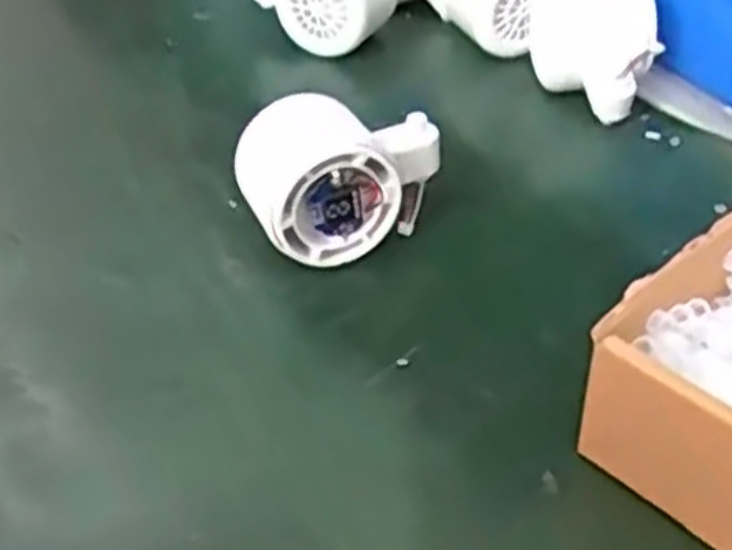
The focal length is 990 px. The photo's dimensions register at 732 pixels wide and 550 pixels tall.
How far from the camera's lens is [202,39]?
603 mm

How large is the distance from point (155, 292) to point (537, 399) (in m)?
0.161

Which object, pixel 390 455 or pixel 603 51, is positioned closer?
pixel 390 455

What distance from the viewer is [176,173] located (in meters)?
0.485

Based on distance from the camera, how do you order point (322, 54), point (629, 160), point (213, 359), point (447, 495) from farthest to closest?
point (322, 54) > point (629, 160) > point (213, 359) > point (447, 495)

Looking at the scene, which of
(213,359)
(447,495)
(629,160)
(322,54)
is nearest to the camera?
(447,495)

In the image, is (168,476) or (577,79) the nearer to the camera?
(168,476)

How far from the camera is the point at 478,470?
335 millimetres

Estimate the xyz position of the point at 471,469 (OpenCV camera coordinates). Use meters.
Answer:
(0.036, 0.066, 0.335)

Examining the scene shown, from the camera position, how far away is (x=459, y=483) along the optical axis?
0.331 meters

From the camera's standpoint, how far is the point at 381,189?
40.7cm

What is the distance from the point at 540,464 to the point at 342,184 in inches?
5.35

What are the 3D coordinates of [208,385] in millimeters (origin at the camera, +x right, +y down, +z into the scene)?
(-59, 41, 367)

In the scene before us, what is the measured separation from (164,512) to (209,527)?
0.016m

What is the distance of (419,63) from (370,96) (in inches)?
1.59

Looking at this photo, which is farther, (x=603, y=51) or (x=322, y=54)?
(x=322, y=54)

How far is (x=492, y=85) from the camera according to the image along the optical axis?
0.568 metres

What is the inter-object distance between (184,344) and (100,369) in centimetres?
3.4

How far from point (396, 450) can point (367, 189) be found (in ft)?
0.380

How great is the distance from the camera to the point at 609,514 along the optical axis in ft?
1.056

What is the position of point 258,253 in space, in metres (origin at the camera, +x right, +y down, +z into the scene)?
(-0.045, -0.009, 0.420)

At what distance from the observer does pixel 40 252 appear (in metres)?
0.420

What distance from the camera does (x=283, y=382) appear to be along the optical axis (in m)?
0.368
